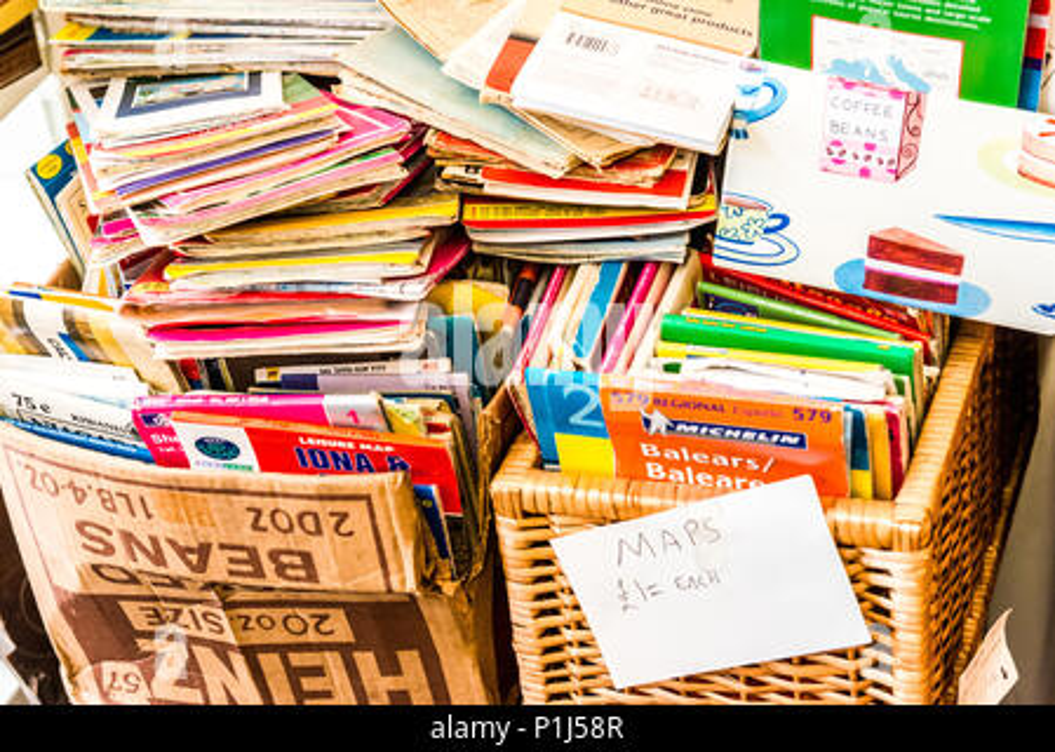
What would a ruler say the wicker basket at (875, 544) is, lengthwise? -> Approx. 0.38 m
